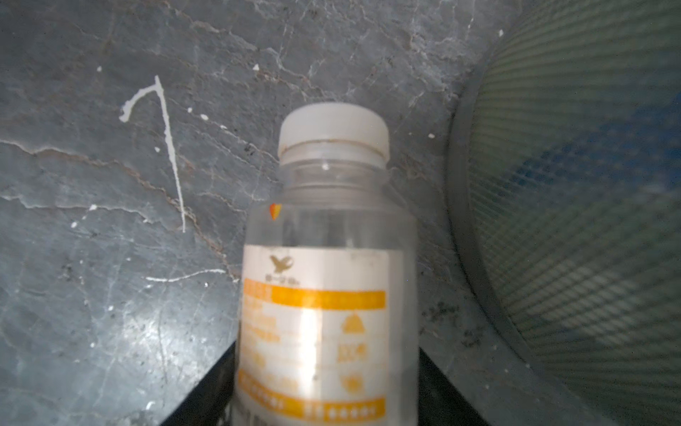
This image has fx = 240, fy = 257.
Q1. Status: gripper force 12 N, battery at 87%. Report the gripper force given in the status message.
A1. 12 N

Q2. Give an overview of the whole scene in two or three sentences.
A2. A clear bottle with a white cap and an orange and white label is in the foreground, with dark gripper parts on either side of it at the bottom edge. To the right is a round mesh bin with something blue visible through its side. The floor is grey and marbled, with pale veins, white specks and white marks.

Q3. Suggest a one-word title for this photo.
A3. Bottle

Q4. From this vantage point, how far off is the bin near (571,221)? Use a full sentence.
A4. The distance between the camera and the bin near (571,221) comes out to 7.2 centimetres.

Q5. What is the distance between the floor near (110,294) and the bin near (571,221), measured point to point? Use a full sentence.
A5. Taking depth into account, the floor near (110,294) and the bin near (571,221) are 17.1 centimetres apart.

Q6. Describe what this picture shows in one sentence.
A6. A clear plastic bottle with a white cap and a white and orange label is seen above a grey marbled floor, next to a mesh bin.

